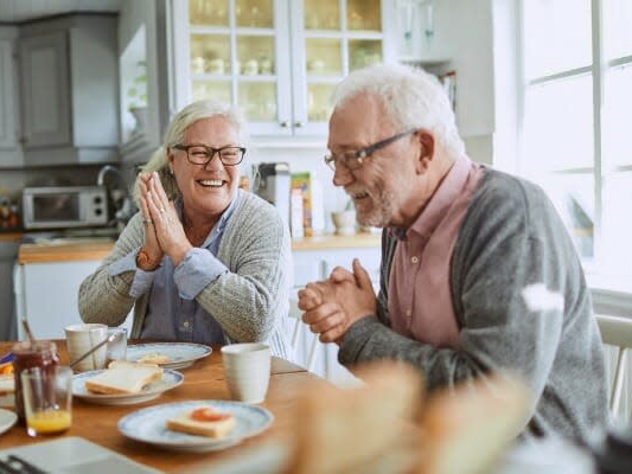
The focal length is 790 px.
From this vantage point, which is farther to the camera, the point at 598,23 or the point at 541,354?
the point at 598,23

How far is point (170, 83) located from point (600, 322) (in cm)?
265

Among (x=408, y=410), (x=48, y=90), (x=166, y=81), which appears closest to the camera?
(x=408, y=410)

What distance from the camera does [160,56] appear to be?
12.7ft

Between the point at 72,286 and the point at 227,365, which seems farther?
the point at 72,286

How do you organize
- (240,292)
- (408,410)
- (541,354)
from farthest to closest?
1. (240,292)
2. (541,354)
3. (408,410)

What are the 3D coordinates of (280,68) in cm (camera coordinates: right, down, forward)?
(-18, -84, 388)

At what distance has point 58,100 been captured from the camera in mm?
5334

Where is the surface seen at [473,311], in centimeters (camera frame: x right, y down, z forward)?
(24, 11, 123)

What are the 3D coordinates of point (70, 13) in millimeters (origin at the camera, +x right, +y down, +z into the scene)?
(-1652, -1506, 5212)

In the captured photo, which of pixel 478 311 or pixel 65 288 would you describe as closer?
pixel 478 311

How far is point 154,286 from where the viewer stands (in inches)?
79.4

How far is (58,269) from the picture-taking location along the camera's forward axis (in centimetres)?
331

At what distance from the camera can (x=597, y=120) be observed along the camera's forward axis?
3.01 metres

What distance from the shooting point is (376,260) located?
3.69 metres

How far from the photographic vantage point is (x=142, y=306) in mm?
2026

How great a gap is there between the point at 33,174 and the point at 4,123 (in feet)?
1.65

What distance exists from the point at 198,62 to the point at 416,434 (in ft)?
11.8

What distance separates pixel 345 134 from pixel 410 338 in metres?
0.38

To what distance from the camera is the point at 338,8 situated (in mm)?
4006

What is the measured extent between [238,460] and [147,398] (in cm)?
90

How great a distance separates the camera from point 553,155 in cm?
341

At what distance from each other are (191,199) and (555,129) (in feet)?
6.26
